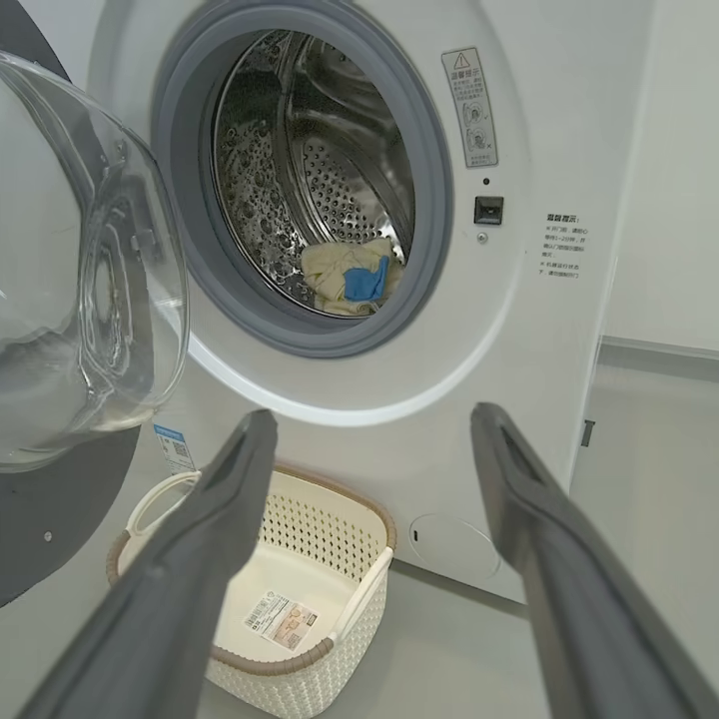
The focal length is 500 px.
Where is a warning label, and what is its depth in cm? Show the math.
Position in the image: (470, 109)
Edge pixels: (459, 50), (485, 165)
Size in the image = sqrt((485 - 459)**2 + (165 - 50)**2) = 118 px
Physical size ~ 7.9 cm
Depth = focal length * physical size / size in the image = 500 * 7.9 / 118 = 33.5 cm
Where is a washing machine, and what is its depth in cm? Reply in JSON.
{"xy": [537, 329], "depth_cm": 38.9}
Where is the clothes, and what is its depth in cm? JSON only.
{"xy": [348, 276], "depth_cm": 61.0}
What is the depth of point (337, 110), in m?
0.699
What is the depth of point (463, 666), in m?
0.528
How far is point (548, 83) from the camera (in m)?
0.309
